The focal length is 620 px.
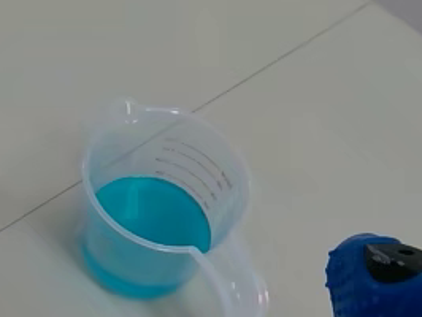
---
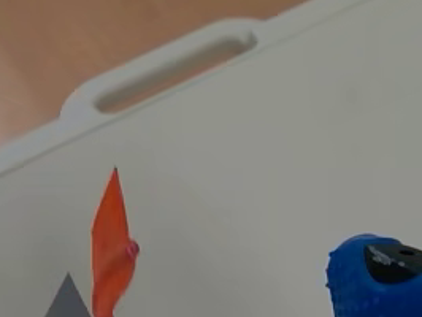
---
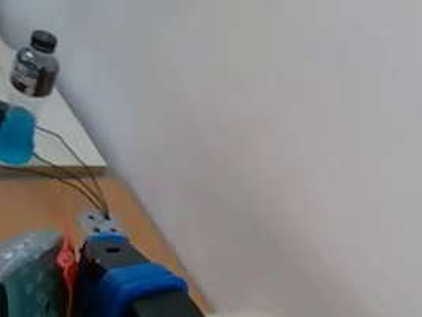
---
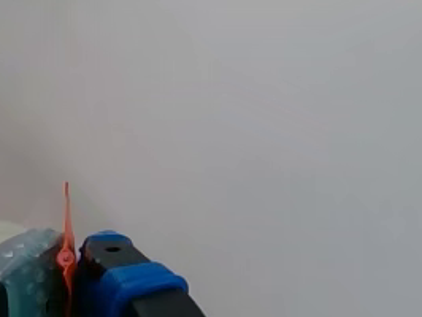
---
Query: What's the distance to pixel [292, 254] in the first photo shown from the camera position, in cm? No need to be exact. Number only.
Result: 43
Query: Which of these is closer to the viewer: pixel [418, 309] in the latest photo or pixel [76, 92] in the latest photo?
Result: pixel [418, 309] in the latest photo
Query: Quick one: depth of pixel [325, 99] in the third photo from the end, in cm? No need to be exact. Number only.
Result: 34
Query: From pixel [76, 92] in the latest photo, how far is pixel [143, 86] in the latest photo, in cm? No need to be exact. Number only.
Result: 11
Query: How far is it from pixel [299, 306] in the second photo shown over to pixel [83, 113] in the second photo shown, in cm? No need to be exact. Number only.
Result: 16
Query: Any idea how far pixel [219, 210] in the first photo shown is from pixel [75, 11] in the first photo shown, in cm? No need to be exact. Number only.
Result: 25
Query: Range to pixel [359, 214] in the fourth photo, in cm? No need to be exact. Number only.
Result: 61
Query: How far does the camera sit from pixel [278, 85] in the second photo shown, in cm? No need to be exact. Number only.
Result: 35
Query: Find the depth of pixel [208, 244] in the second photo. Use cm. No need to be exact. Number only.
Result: 29
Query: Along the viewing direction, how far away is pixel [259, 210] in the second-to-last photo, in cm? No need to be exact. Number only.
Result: 87
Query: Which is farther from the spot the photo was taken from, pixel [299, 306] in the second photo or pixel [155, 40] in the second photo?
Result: pixel [155, 40] in the second photo
